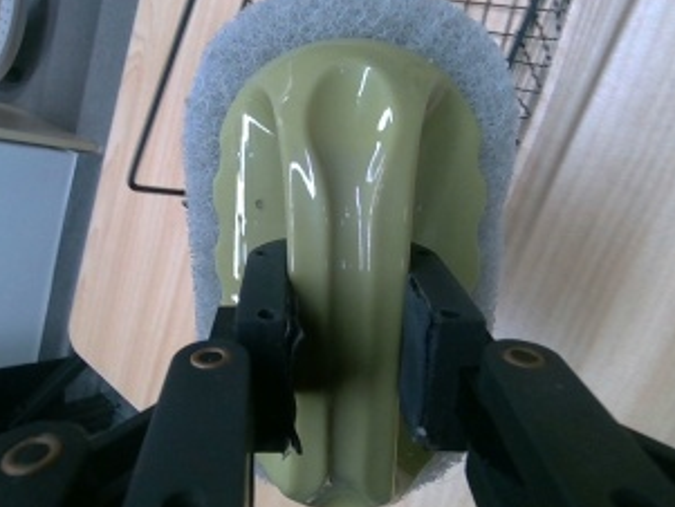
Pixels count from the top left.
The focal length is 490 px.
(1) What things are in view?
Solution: Green-handled scrubber, black gripper, wire rack, wooden surface
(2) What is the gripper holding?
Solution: It is holding a scrubber by its green plastic handle.
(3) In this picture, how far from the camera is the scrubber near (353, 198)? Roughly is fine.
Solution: approx. 9cm
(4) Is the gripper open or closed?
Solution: Partly open, closed around an object
